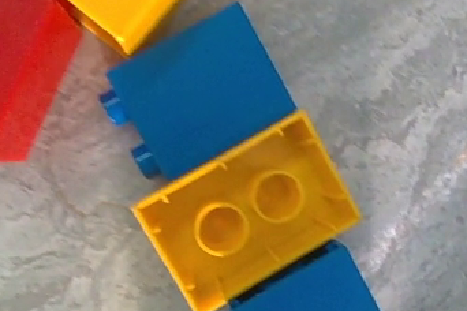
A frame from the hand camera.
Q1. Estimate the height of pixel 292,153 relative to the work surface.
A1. 2.0 cm.

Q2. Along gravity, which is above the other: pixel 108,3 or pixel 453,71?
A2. Pixel 108,3.

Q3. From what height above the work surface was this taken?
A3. 15.2 cm.

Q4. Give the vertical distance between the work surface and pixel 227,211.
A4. 1.9 cm.

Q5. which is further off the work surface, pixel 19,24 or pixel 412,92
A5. Pixel 19,24.

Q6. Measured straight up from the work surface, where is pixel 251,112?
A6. 1.6 cm.

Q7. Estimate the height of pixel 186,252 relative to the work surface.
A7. 1.9 cm.

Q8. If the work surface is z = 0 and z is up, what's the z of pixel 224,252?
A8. 2.2 cm.

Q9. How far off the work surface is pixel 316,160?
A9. 2.1 cm.

